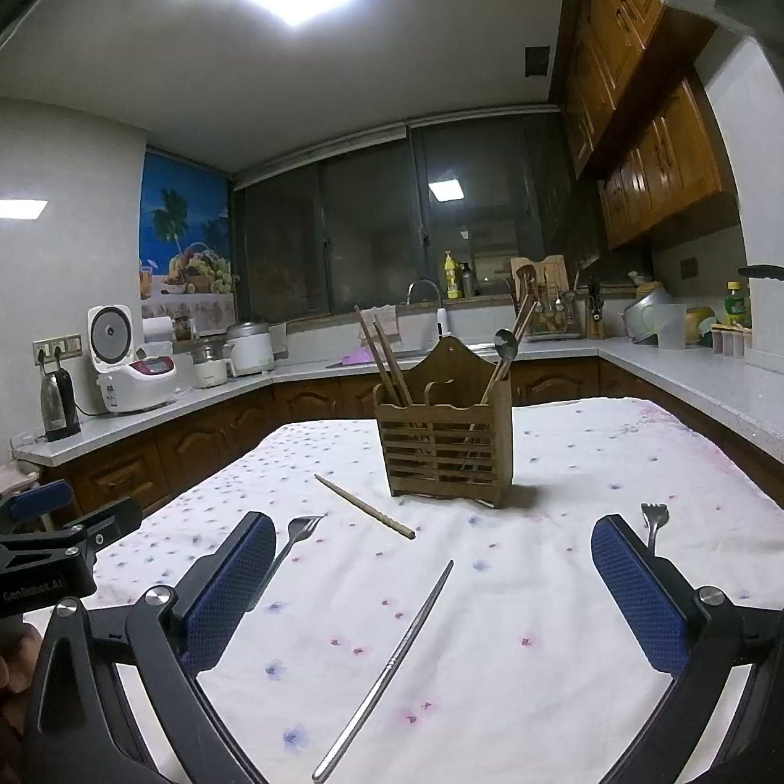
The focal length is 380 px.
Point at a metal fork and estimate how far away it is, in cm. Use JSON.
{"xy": [655, 514], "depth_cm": 32.4}
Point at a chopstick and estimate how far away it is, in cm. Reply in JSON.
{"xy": [373, 511], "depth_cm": 41.8}
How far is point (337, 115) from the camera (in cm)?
172.6
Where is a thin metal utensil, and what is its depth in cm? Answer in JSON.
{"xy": [356, 723], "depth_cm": 15.8}
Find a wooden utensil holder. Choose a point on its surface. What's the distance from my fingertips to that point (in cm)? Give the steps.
Where the fingertips would meet: pixel (433, 510), depth: about 12.9 cm
Wooden utensil holder: pixel (448, 445), depth: about 41.8 cm
Ahead = object depth - fingertip depth = 41.8 - 12.9 = 28.9 cm
Right of the fingertips: about 1.9 cm
Down from the fingertips: about 0.7 cm
Straight-line distance = sqrt(ahead^2 + right^2 + down^2) = sqrt(28.9^2 + 1.9^2 + 0.7^2) = 29.0 cm
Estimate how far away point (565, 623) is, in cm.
22.2
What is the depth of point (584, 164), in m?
1.535
